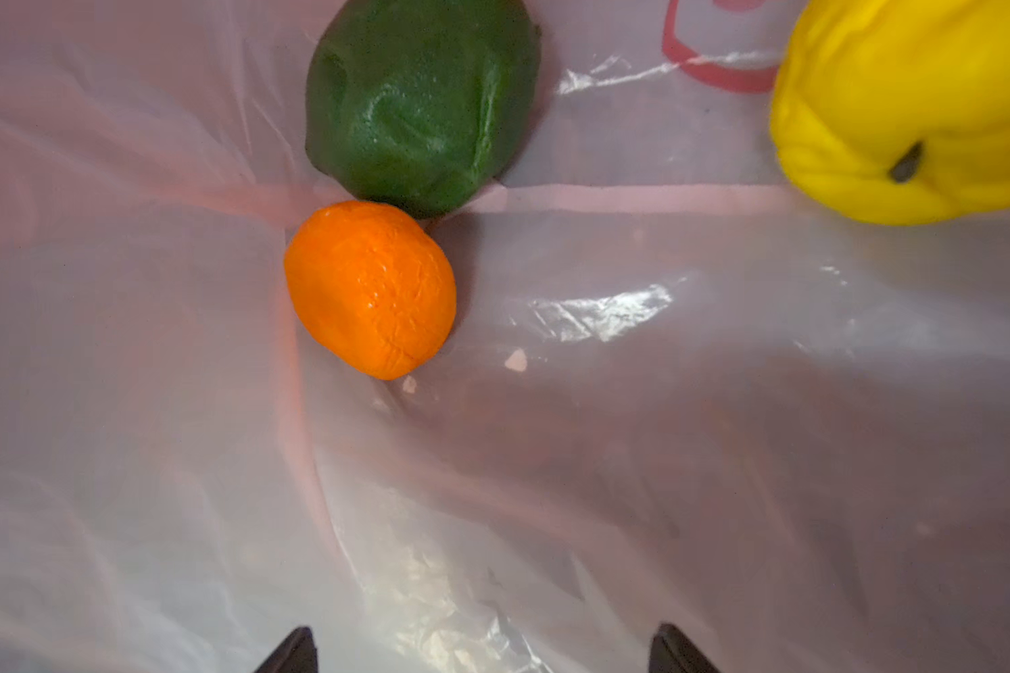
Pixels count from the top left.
Q1. Guess how far the dark green fruit at pixel (422,105) is from the lens. [cm]
A1. ~14.1 cm.

Q2. Who's farther from the camera here, the orange fruit at pixel (370,289) or the yellow fruit at pixel (952,105)?
A2. The orange fruit.

Q3. Would you mind estimating how wide the orange fruit at pixel (370,289) is? [cm]
A3. ~6.1 cm.

